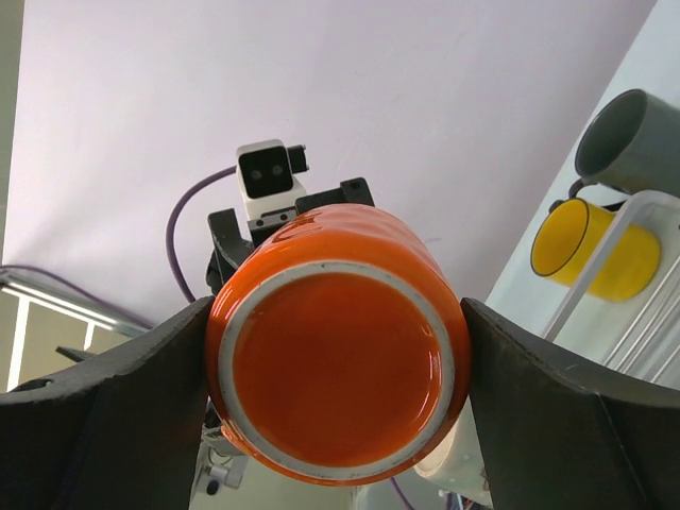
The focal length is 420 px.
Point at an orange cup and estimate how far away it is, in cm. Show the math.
Location: (338, 340)
Edges: (246, 261), (432, 448)
Size in the image = sqrt((432 - 246)^2 + (448 - 261)^2) = 264 px
Actual size ≈ 7.9 cm
Depth = focal length * actual size / size in the image = 420 * 7.9 / 264 = 12.6 cm
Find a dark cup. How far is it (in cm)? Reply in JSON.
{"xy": [629, 148], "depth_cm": 36.5}
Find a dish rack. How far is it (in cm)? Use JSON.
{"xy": [631, 337], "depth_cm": 39.1}
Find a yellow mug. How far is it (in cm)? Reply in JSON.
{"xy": [570, 234], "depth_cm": 42.6}
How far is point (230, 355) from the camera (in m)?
0.121
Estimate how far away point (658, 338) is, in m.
0.362
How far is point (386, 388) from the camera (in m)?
0.124
